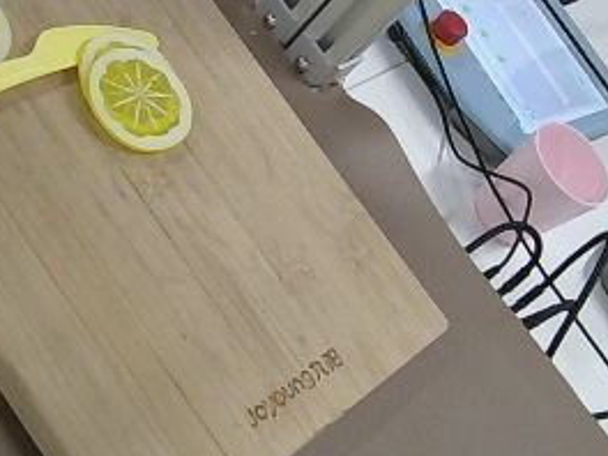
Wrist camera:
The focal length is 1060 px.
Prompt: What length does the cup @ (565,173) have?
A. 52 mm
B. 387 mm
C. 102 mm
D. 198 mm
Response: C

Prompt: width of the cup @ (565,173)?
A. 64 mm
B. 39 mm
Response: A

